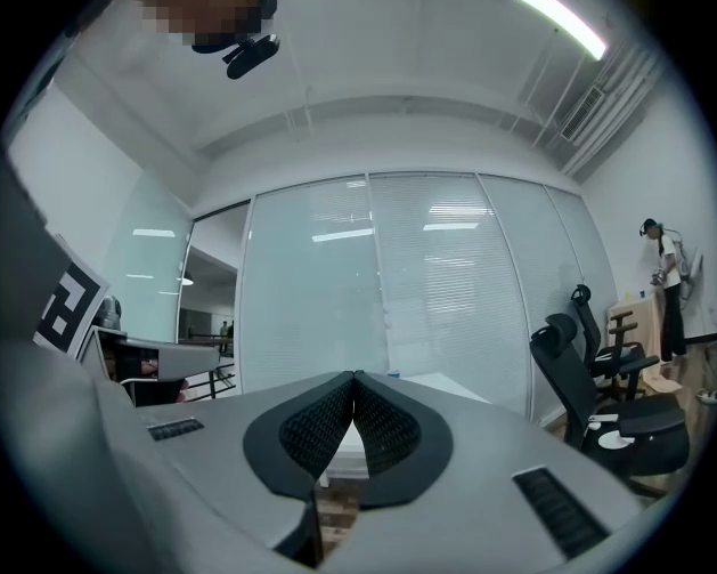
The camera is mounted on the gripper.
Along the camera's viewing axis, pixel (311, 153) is 1456 mm out.
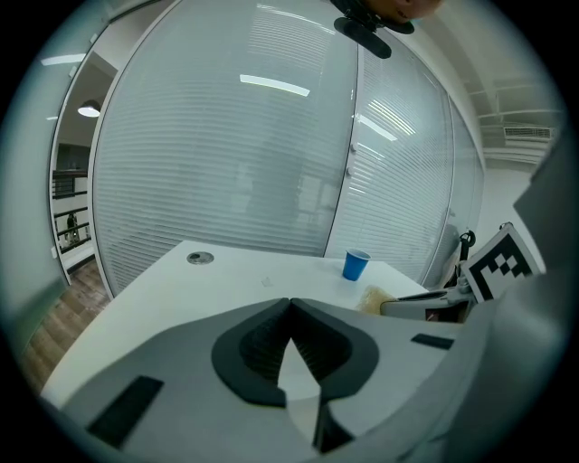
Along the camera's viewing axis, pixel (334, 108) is 388 mm out.
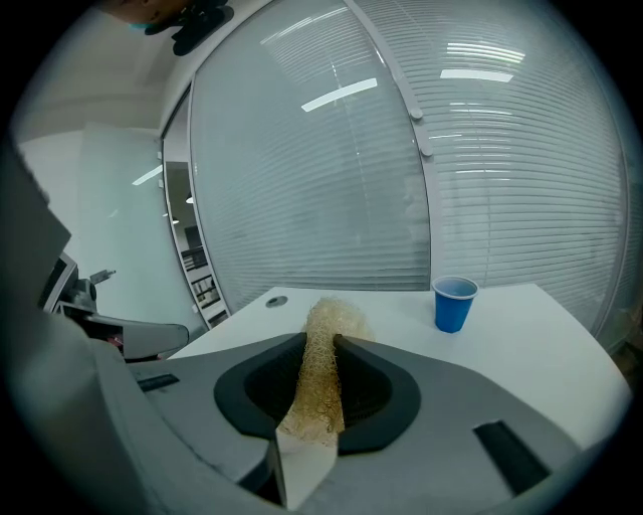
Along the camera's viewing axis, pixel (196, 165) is 644 mm out.
